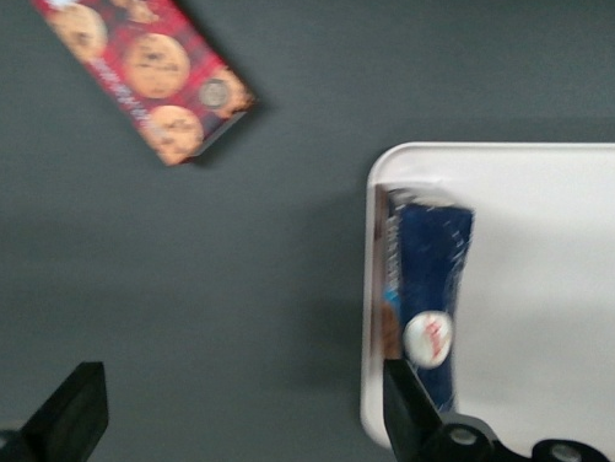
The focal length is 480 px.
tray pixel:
[567, 277]
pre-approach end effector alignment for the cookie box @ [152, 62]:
7.8 centimeters to the left; 12.8 centimeters up
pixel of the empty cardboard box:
not in the image
